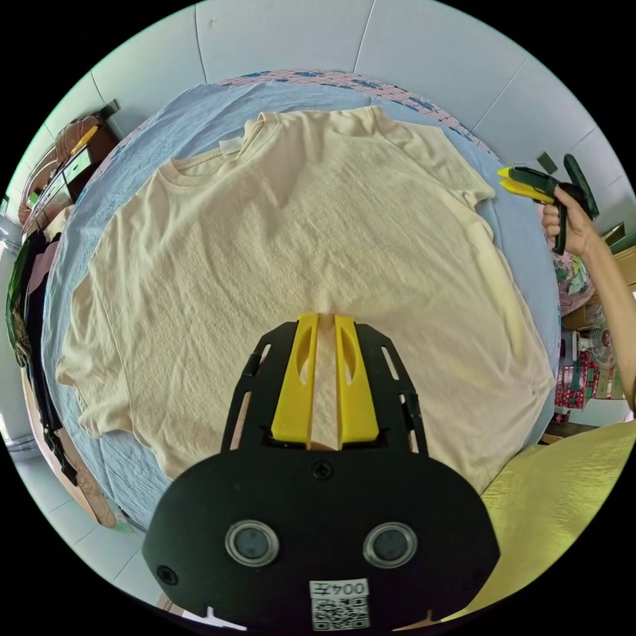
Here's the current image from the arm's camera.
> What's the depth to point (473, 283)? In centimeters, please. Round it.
21
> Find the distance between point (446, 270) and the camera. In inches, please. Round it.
8
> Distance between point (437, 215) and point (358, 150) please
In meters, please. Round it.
0.16
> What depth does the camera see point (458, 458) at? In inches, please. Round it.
7
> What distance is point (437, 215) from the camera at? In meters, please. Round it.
0.22
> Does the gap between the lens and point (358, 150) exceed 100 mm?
Yes.
